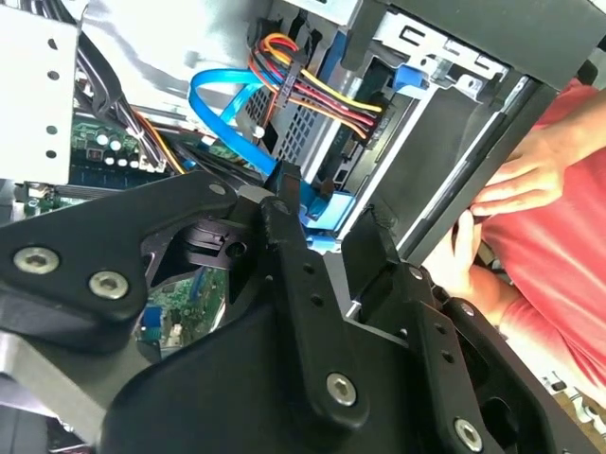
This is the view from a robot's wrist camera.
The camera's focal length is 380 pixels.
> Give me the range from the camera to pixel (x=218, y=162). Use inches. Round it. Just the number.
11
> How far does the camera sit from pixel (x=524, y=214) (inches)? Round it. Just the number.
27
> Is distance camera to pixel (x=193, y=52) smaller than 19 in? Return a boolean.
True
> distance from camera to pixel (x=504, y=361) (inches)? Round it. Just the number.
4
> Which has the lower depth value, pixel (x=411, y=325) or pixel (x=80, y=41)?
pixel (x=411, y=325)
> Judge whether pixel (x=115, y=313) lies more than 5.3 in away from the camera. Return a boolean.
False
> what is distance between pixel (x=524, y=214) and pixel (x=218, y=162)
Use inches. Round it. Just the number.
25
